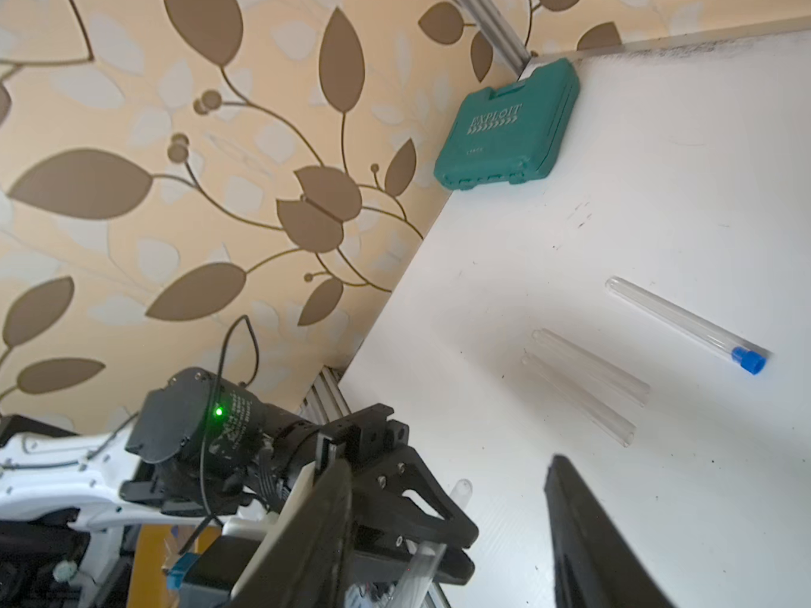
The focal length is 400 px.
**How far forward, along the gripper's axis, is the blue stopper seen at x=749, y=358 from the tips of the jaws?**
202 millimetres

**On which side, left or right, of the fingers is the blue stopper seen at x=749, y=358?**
Right

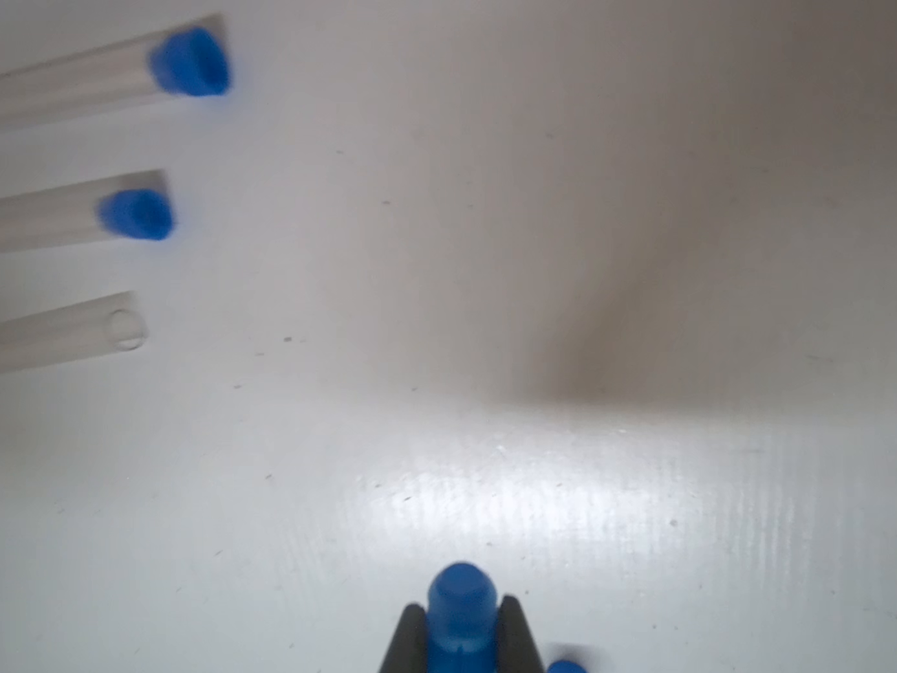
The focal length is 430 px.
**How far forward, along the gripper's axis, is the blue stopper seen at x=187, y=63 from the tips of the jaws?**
92 millimetres

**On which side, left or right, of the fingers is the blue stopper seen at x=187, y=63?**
Left

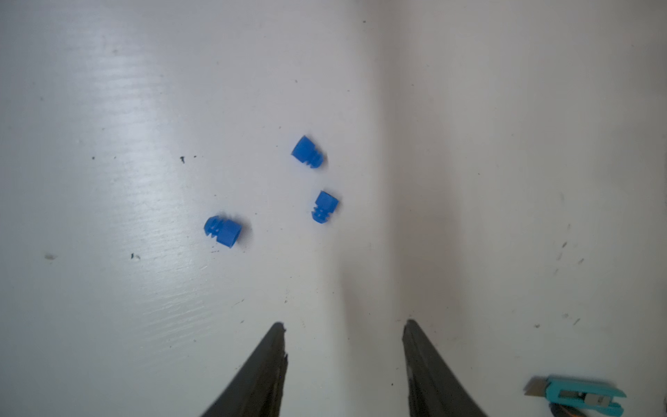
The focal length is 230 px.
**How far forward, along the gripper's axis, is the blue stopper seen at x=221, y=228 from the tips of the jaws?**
70 millimetres

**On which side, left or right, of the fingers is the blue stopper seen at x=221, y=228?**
Left

